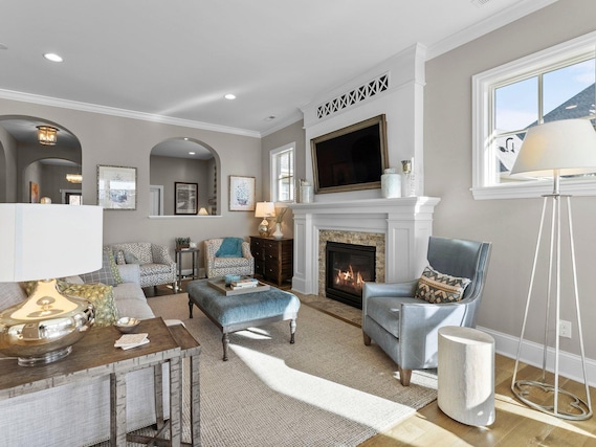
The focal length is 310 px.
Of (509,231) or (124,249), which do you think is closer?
(509,231)

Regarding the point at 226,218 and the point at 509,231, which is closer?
the point at 509,231

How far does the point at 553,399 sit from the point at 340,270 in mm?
2529

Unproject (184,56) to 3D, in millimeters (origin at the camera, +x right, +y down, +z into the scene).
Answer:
(-1200, -1771, 3266)

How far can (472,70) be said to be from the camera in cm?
291

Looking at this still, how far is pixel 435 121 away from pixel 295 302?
89.0 inches

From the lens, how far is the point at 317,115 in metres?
4.52

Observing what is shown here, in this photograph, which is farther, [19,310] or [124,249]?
[124,249]

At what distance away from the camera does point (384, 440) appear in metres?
1.67

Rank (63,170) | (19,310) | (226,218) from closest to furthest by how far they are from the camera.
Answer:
1. (19,310)
2. (226,218)
3. (63,170)

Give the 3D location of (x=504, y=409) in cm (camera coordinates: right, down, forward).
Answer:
(125, 113, 196)

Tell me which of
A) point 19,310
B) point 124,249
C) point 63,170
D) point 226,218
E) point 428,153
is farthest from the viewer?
point 63,170

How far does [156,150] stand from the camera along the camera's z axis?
25.1ft

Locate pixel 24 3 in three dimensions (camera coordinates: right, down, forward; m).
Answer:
(-2.18, -1.75, 2.41)

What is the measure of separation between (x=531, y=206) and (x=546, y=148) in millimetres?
833

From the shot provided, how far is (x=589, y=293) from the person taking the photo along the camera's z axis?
2.29 meters

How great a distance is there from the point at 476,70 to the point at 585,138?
1393 millimetres

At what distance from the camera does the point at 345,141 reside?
160 inches

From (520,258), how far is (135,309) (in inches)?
124

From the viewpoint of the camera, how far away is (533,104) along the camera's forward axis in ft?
8.62

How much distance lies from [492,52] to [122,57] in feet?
11.8

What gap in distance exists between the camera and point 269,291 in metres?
2.97

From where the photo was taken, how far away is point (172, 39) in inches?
116
